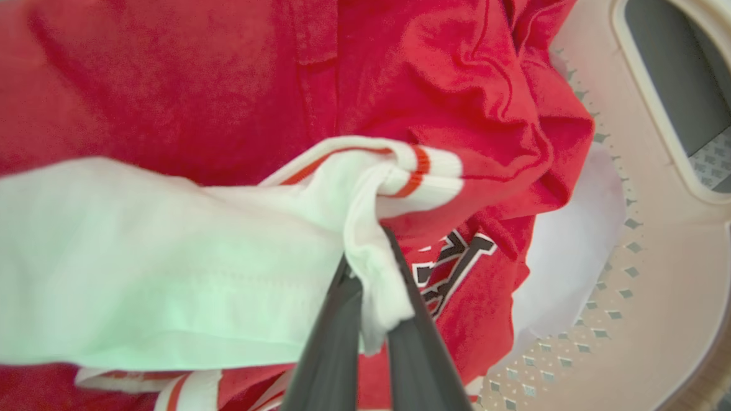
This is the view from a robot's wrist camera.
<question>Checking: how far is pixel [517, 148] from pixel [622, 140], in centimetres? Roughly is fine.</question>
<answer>7 centimetres</answer>
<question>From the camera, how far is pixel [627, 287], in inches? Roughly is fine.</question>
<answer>6 inches</answer>
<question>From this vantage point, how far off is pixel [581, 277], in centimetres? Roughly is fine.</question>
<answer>16 centimetres</answer>
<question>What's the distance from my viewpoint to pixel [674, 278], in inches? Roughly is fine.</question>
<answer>5 inches</answer>
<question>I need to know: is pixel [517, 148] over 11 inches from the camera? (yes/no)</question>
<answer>no</answer>
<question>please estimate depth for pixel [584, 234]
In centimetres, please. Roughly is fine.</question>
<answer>16 centimetres</answer>
